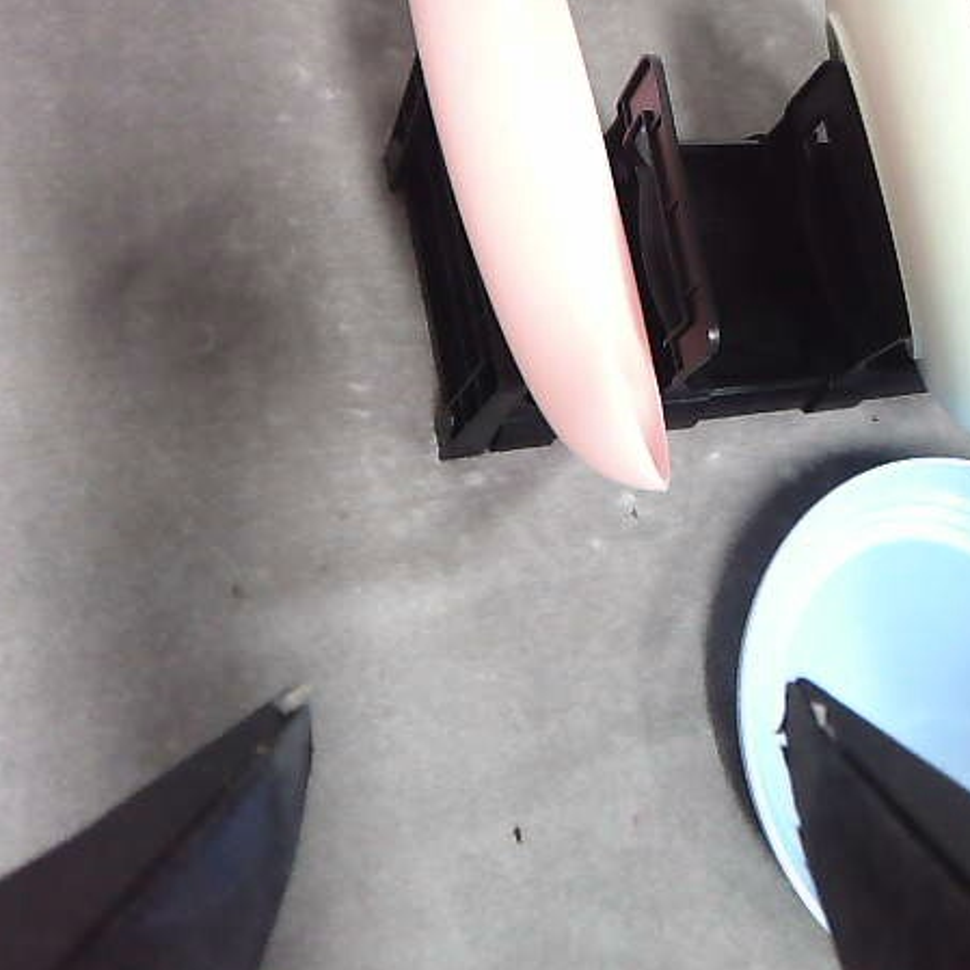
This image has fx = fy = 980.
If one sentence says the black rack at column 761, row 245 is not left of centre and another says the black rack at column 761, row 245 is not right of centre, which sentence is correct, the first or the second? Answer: the first
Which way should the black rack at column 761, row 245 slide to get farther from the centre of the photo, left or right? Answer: right
